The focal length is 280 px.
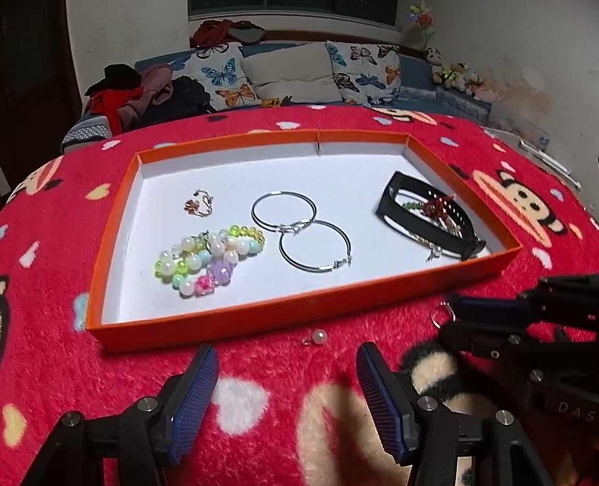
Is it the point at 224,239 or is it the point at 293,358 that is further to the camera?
the point at 224,239

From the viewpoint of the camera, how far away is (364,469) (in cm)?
9.6

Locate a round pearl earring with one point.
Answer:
(320, 336)

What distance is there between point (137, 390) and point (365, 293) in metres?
0.134

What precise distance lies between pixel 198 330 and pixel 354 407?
8.7 centimetres

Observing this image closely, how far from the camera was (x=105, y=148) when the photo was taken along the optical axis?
332 millimetres

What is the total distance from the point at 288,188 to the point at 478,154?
35.0 cm

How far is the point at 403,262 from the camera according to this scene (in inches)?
7.53

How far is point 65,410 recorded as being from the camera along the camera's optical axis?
9.6 centimetres

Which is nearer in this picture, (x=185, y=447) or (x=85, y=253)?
(x=185, y=447)

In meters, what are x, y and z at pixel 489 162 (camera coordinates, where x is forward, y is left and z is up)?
(0.366, -0.304, 0.138)

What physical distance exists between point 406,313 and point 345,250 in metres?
0.061

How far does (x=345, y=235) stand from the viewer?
205mm

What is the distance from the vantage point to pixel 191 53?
1332 mm

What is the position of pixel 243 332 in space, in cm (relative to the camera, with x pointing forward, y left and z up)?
(14.3, 3.0, -4.8)

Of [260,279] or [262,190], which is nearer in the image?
[260,279]

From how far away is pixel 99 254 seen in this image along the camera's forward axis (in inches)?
5.54

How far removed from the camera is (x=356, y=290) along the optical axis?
14.0cm
